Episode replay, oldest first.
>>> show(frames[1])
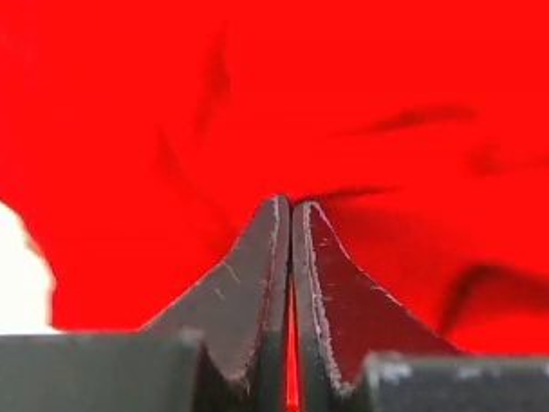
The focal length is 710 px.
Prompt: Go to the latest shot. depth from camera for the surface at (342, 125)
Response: 0.220 m

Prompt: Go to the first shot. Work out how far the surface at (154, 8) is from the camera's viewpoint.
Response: 0.235 m

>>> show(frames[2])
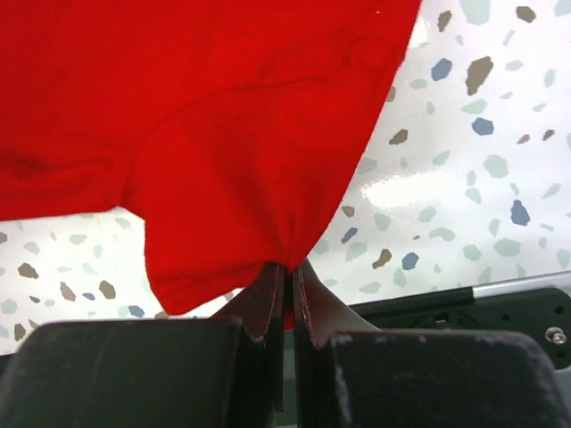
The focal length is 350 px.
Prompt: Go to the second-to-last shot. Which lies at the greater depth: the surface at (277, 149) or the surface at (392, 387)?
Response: the surface at (277, 149)

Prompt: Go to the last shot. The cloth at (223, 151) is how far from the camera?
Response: 0.234 m

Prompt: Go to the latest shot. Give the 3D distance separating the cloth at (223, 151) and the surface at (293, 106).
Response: 0.055 m

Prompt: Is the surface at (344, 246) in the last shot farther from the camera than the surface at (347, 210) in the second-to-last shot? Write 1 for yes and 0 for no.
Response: 1

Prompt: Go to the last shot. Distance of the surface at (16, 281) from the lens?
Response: 0.325 m

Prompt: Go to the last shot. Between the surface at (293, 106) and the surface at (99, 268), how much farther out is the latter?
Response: 0.086 m

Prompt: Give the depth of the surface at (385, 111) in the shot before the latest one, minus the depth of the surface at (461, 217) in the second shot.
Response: -0.054 m

